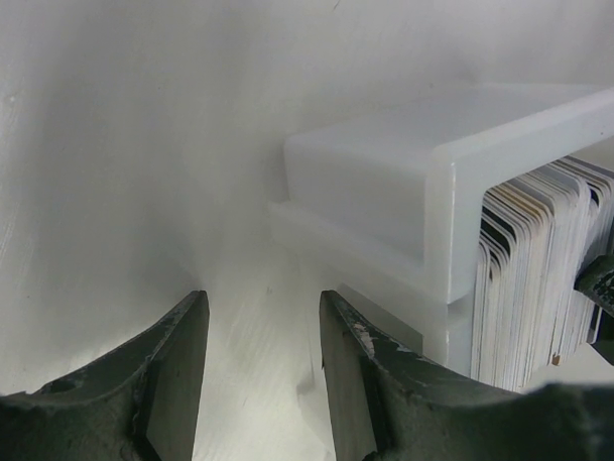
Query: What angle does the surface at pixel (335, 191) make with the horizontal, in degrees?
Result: ~84°
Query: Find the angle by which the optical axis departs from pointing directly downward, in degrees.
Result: ~39°
